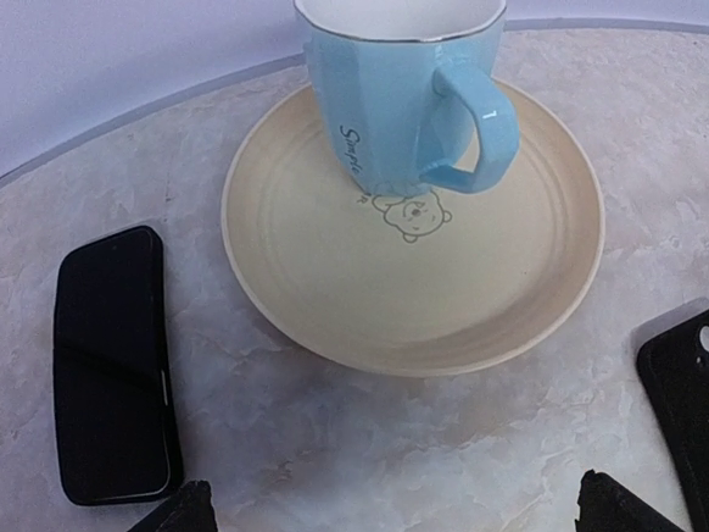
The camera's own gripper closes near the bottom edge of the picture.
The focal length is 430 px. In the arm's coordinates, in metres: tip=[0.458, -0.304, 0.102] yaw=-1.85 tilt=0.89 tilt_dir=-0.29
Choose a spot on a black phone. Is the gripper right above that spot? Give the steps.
Black phone: pixel (115, 420)
Spot straight below the gripper: (395, 494)
Gap right in the image ≈ -0.138 m
Gap up in the image ≈ 0.026 m
Image right, in the arm's axes = (cos(yaw), sin(yaw)) = (cos(-1.85), sin(-1.85)) = (-0.276, -0.961)
Image up, in the arm's axes = (-sin(yaw), cos(yaw)) = (0.961, -0.276)
Move = gap right × image right + gap up × image up = -0.138 × (-0.276, -0.961) + 0.026 × (0.961, -0.276) = (0.063, 0.125) m
Goal = tip + move = (0.458, -0.304) + (0.063, 0.125) = (0.521, -0.179) m
Length of the move = √(0.063² + 0.125²) = 0.140 m
Lined up (within 0.02 m)? 0.140 ≥ 0.02, so no
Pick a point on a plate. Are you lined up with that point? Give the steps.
Plate: pixel (440, 283)
Spot straight below the gripper: (395, 494)
Gap right in the image ≈ 0.024 m
Gap up in the image ≈ 0.100 m
Image right, in the arm's axes = (cos(yaw), sin(yaw)) = (cos(-1.85), sin(-1.85)) = (-0.276, -0.961)
Image up, in the arm's axes = (-sin(yaw), cos(yaw)) = (0.961, -0.276)
Move = gap right × image right + gap up × image up = 0.024 × (-0.276, -0.961) + 0.100 × (0.961, -0.276) = (0.089, -0.051) m
Goal = tip + move = (0.458, -0.304) + (0.089, -0.051) = (0.547, -0.355) m
Length of the move = √(0.089² + (-0.051)²) = 0.103 m
Lined up (within 0.02 m)? 0.103 ≥ 0.02, so no
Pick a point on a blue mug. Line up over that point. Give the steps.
Blue mug: pixel (398, 70)
Spot straight below the gripper: (395, 494)
Gap right in the image ≈ 0.004 m
Gap up in the image ≈ 0.133 m
Image right, in the arm's axes = (cos(yaw), sin(yaw)) = (cos(-1.85), sin(-1.85)) = (-0.276, -0.961)
Image up, in the arm's axes = (-sin(yaw), cos(yaw)) = (0.961, -0.276)
Move = gap right × image right + gap up × image up = 0.004 × (-0.276, -0.961) + 0.133 × (0.961, -0.276) = (0.127, -0.041) m
Goal = tip + move = (0.458, -0.304) + (0.127, -0.041) = (0.585, -0.345) m
Length of the move = √(0.127² + (-0.041)²) = 0.133 m
Already lined up (within 0.02 m)? 0.133 ≥ 0.02, so no
